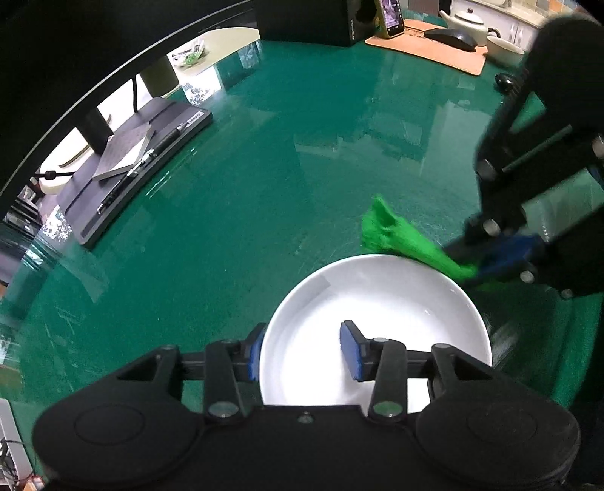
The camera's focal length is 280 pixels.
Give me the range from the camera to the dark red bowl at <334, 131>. I can't tell, because I don't see any dark red bowl.
Locate the green table and estimate the distance from the camera (cm). <234, 196>, 23.9 cm
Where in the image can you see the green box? This image doesn't seem to have a green box in it.
Can you tell how far pixel <283, 274> is from the camera? Approx. 19.9 cm
How much distance separates the camera from the white bowl at <378, 314>? Approx. 14.3 cm
